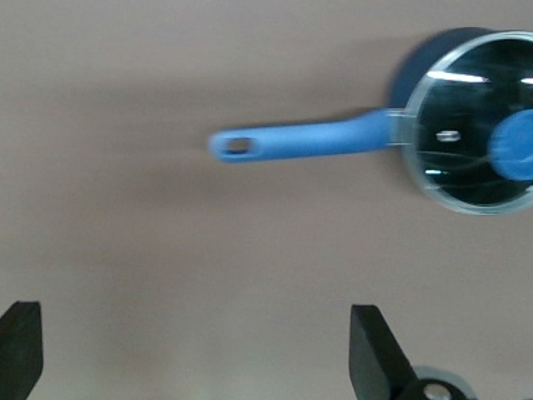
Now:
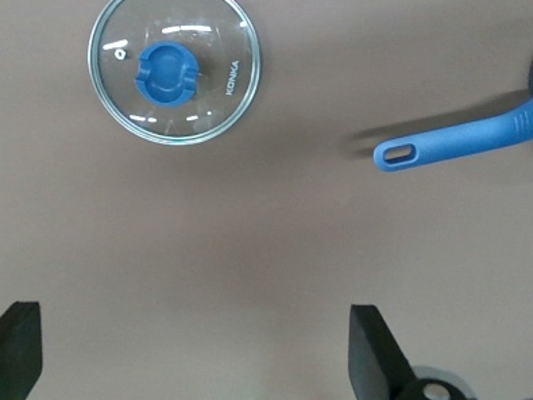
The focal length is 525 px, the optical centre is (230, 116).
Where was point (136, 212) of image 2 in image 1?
out of view
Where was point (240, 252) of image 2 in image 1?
[87, 236]
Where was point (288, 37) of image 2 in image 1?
[156, 21]
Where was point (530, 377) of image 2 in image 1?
hidden
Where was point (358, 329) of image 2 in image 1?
on the gripper
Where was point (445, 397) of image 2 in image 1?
on the gripper
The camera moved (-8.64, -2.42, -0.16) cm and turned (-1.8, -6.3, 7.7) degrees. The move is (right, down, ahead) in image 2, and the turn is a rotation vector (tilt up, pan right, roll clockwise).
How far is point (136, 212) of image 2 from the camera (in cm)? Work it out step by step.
Same point in image 1: out of view, so can't triangulate
Depth by eye: about 58.1 cm
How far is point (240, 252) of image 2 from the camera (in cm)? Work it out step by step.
Same point in image 1: (87, 236)
Lens distortion: small
Without the rotation = (87, 236) rotated by (1.8, 6.3, -7.7) degrees = (164, 230)
Shift in x = 164 - 240 = -76 px
Pixels from centre = 164 - 230 = -66 px
Depth = (focal length * move right - pixels from centre * move ahead) / shift = (525 * (-8.64) - (-66) * (-0.16)) / (-76) = (-4536 - 10.56) / (-76) = -4546.56 / (-76) = 59.8 cm
